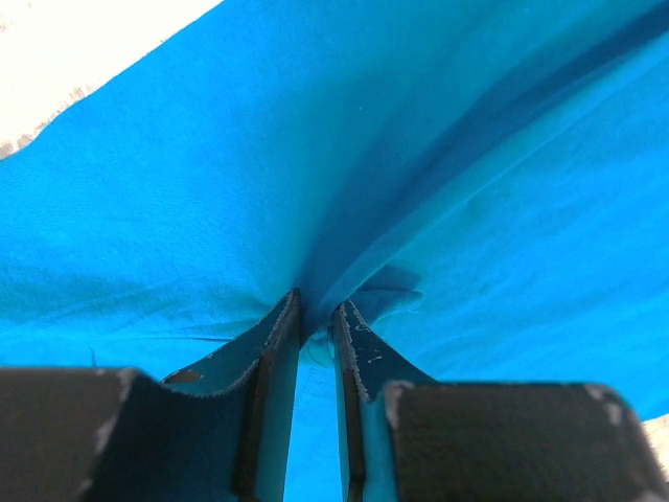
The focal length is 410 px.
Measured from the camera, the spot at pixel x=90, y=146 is 13.3 cm away.
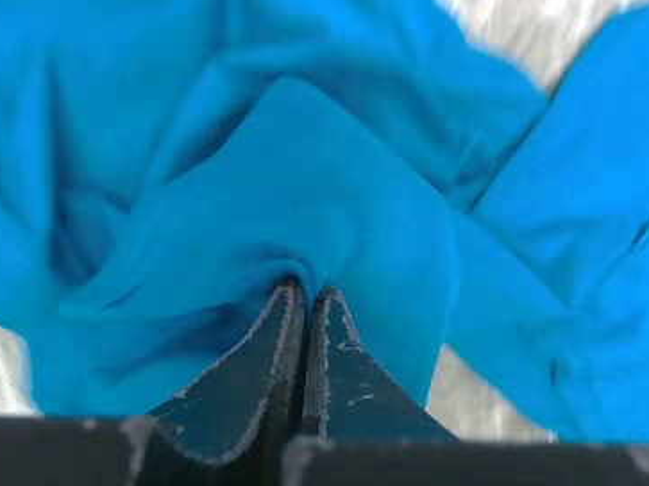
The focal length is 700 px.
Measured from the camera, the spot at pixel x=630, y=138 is 34.5 cm away.
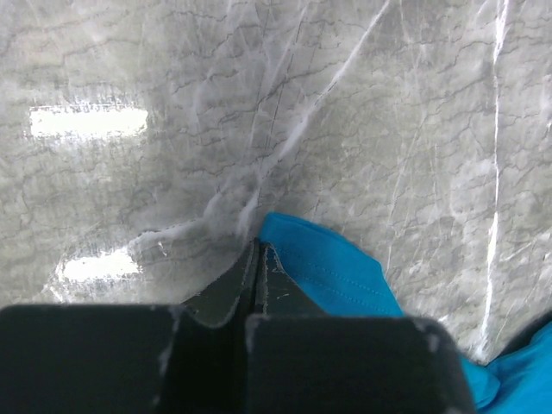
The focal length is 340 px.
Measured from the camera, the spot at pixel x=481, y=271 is 19.5 cm away.
